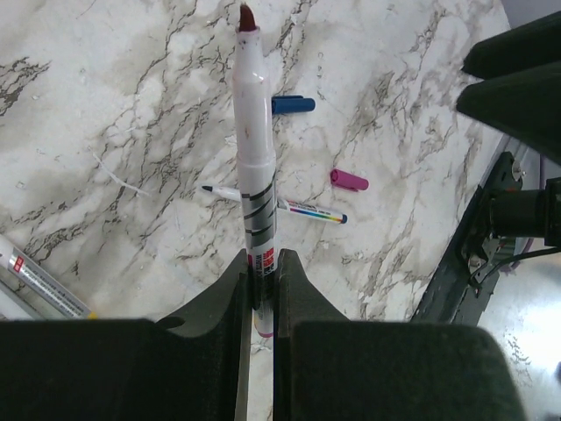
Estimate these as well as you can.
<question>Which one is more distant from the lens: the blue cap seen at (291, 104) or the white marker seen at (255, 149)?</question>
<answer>the blue cap</answer>
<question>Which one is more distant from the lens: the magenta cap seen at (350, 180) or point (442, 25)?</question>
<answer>point (442, 25)</answer>
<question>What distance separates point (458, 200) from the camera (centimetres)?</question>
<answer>43.2 centimetres</answer>
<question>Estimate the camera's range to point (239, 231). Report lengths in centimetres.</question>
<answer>25.5 centimetres</answer>
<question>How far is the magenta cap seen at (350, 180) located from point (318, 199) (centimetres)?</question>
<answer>3.6 centimetres</answer>
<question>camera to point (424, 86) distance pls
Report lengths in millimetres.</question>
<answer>390 millimetres</answer>
